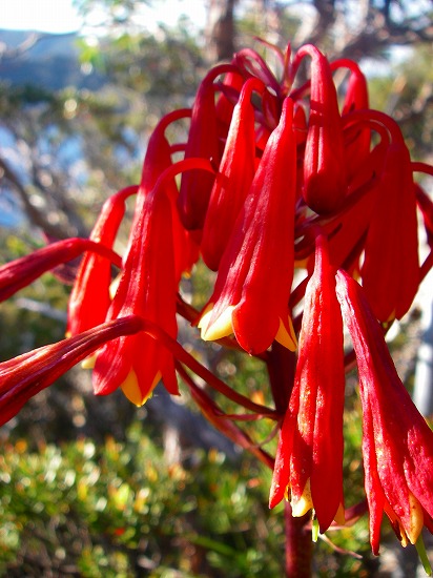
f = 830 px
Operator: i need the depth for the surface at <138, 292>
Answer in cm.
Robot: 14 centimetres
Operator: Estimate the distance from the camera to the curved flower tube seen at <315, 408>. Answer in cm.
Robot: 12 centimetres
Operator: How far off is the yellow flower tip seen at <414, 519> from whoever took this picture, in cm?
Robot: 11 centimetres
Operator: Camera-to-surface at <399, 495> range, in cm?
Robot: 11 centimetres
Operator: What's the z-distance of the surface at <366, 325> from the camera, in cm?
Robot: 12 centimetres
